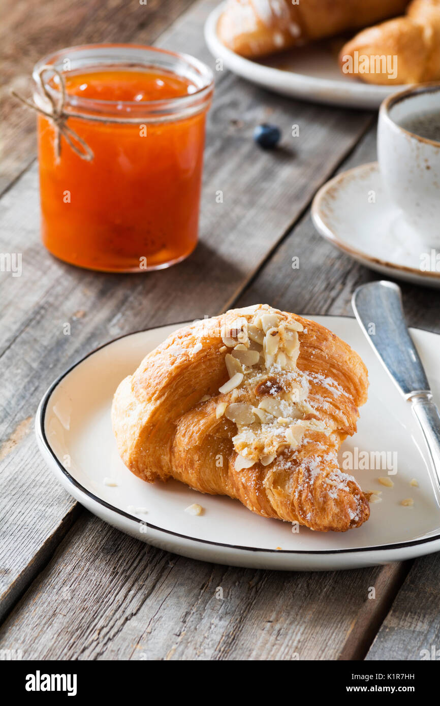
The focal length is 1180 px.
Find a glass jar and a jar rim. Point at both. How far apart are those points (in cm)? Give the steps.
Glass jar: at (122, 155), depth ≈ 56.1 cm
Jar rim: at (134, 56), depth ≈ 60.7 cm
Gap across the image ≈ 5.9 cm
Depth gap = 60.7 - 56.1 = 4.6 cm
Distance = sqrt(gap across the image^2 + depth gap^2) = sqrt(5.9^2 + 4.6^2) = 7.5 cm
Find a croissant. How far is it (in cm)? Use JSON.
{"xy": [249, 414], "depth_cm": 44.2}
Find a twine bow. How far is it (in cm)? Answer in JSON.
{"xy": [59, 116], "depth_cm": 55.7}
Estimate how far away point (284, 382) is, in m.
0.444
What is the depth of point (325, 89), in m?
0.736
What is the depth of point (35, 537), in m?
0.446
